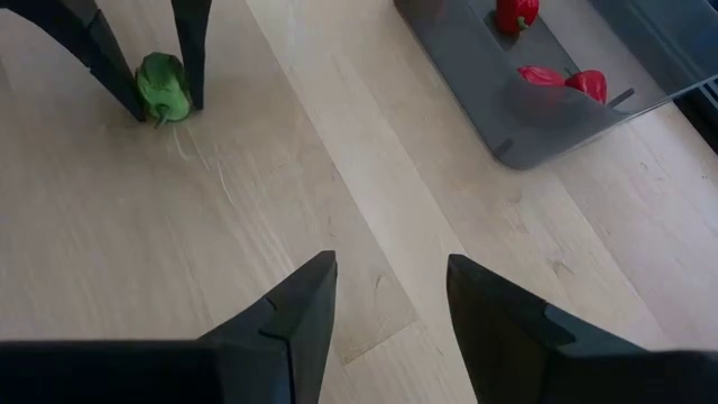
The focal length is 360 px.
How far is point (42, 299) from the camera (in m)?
0.16
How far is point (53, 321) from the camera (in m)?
0.16
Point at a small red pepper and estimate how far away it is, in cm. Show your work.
Location: (587, 80)
Endpoints: (574, 74), (606, 90)
Size in the image = √((606 − 574)² + (90 − 74)²) = 36 px
Real size ≈ 2.4 cm
Distance = focal length × real size / size in the image = 360 × 2.4 / 36 = 24.0 cm
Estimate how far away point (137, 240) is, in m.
0.18
